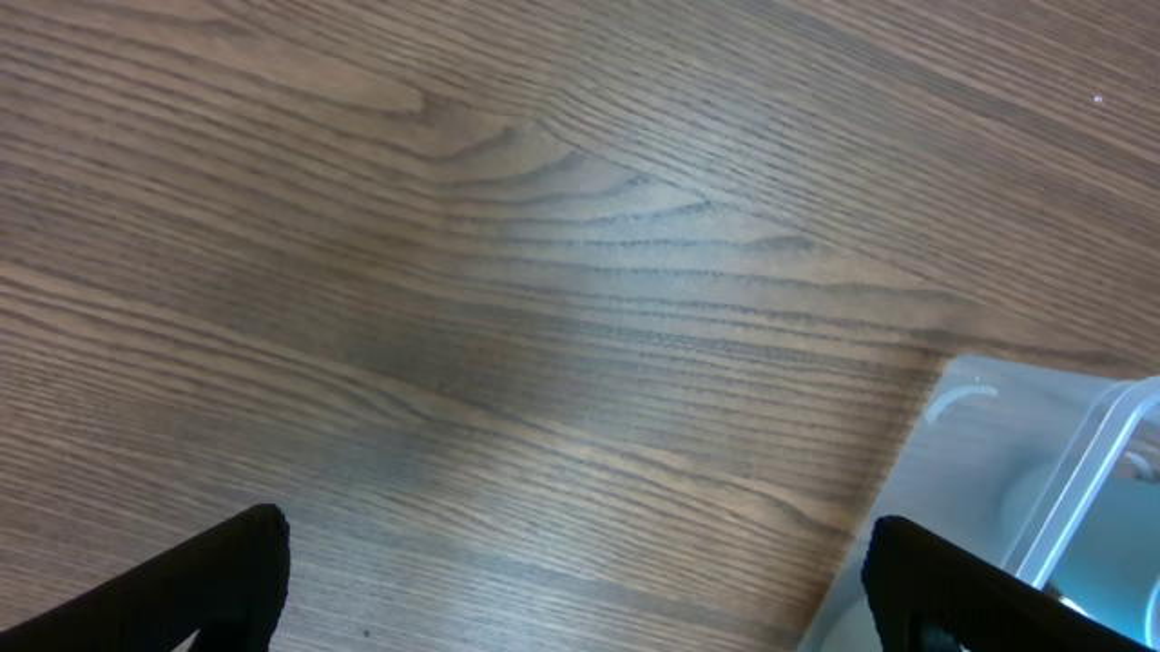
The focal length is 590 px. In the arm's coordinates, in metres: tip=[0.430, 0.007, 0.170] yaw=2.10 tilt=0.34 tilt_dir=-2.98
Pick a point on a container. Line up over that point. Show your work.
Container: pixel (1028, 431)
Spot straight below the gripper: (532, 347)
Gap right in the image ≈ 0.258 m
Gap up in the image ≈ -0.048 m
Image right, in the arm's axes = (cos(yaw), sin(yaw)) = (cos(2.10), sin(2.10)) = (-0.505, 0.863)
Image up, in the arm's axes = (-sin(yaw), cos(yaw)) = (-0.863, -0.505)
Move = gap right * image right + gap up * image up = 0.258 * (-0.505, 0.863) + (-0.048) * (-0.863, -0.505) = (-0.089, 0.247) m
Target = tip + move = (0.430, 0.007) + (-0.089, 0.247) = (0.341, 0.254) m
Length of the move = sqrt((-0.089)^2 + 0.247^2) = 0.263 m
Lined up before the move (within 0.02 m)? 0.263 >= 0.02, so no
